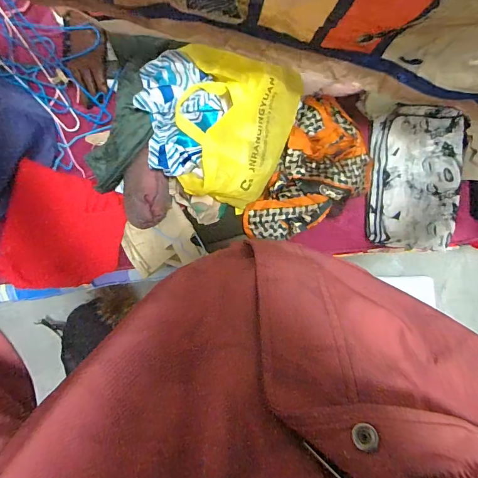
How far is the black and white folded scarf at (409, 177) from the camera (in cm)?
91.9
